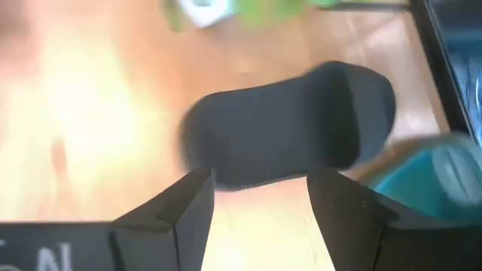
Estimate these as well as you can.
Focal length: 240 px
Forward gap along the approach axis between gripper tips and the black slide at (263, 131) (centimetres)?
10.3

